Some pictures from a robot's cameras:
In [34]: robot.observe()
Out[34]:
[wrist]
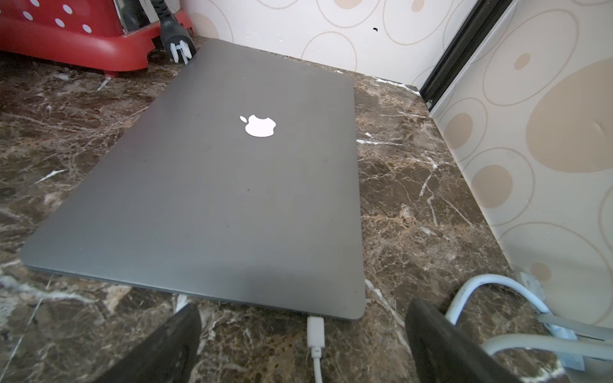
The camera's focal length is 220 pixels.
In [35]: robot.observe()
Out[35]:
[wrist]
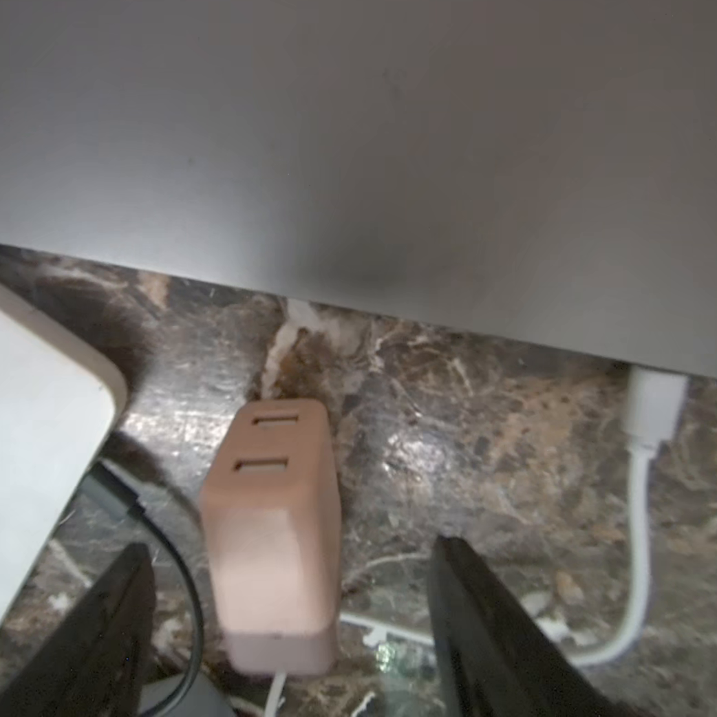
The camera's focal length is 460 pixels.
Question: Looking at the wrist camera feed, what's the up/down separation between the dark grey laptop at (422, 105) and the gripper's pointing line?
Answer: up: 3.1 inches

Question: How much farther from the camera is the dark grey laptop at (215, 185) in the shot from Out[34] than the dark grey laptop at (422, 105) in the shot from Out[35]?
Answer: 3.2 inches

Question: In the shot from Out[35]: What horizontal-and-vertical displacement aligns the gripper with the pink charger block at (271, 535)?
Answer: left: 0.2 inches and up: 0.2 inches

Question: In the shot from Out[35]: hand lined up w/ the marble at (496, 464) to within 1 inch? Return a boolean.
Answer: false

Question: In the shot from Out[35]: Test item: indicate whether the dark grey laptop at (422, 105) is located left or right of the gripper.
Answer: right

